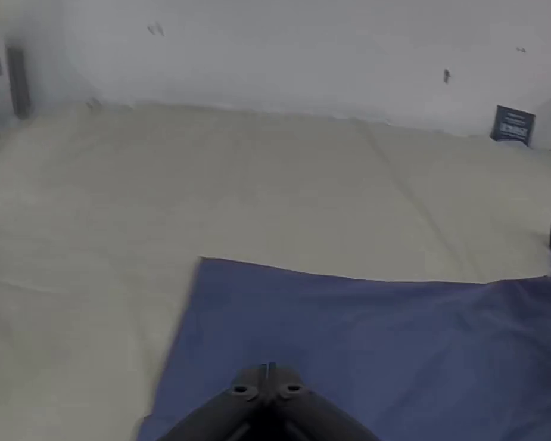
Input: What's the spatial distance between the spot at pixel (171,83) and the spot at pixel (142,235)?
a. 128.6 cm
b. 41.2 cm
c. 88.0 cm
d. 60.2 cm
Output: c
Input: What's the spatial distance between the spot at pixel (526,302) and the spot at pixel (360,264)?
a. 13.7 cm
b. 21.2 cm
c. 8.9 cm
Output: b
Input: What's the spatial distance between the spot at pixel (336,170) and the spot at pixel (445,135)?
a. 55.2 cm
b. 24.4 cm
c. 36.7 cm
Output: a
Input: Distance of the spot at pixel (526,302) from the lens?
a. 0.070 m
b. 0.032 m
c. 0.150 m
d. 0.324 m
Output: d
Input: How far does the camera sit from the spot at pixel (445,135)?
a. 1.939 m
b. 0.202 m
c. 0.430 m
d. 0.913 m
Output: d
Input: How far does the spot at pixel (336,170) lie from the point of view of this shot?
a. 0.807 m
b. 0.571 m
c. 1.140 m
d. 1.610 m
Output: b
